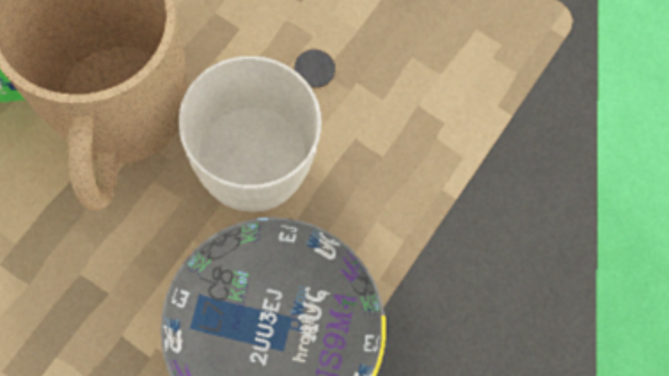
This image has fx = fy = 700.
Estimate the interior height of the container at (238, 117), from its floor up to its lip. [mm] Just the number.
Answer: 49
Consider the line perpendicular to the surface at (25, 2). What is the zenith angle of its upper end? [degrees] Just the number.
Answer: 89
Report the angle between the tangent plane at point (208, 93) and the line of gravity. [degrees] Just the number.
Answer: 3
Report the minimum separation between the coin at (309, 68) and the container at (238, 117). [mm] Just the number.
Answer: 25
